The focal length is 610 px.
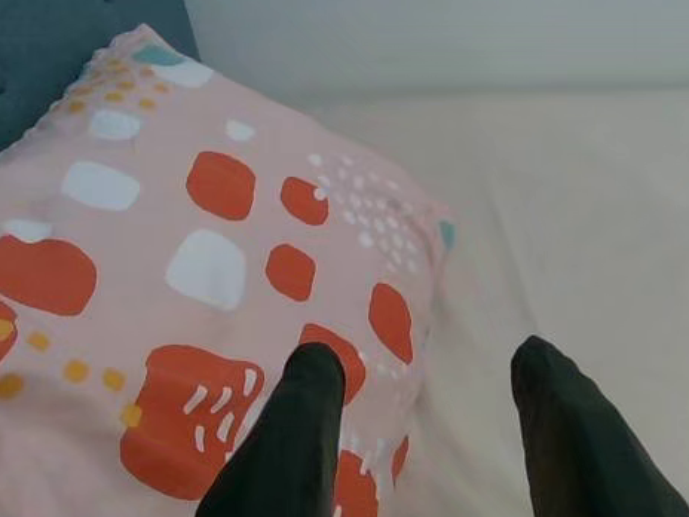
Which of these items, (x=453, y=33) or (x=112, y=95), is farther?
(x=453, y=33)

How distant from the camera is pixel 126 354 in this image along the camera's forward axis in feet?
0.90

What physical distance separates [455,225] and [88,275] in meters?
0.42

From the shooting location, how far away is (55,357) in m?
0.24

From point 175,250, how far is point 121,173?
0.214ft

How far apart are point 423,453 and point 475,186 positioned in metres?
0.34

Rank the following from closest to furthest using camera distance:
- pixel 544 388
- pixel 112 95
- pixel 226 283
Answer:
pixel 544 388
pixel 226 283
pixel 112 95

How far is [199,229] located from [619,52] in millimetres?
700

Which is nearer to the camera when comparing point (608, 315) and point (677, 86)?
point (608, 315)

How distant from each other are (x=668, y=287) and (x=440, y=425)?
25.7 centimetres

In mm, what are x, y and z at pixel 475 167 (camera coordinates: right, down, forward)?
(158, -109, 722)

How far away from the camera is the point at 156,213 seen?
1.181ft

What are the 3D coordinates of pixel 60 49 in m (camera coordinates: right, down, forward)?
(-0.227, -0.167, 0.503)

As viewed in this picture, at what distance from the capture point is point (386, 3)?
79.4cm

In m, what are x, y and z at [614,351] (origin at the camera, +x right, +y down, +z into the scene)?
(0.229, 0.079, 0.500)

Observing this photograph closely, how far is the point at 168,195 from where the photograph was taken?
0.38 meters

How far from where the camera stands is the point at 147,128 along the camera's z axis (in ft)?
1.37

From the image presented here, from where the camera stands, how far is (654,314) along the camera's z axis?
521 mm

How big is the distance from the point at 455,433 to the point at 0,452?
334 mm

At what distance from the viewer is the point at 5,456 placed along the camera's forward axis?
215 millimetres

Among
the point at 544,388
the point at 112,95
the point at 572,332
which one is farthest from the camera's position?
the point at 572,332

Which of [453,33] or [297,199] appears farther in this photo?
[453,33]

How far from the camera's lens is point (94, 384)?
0.814 ft
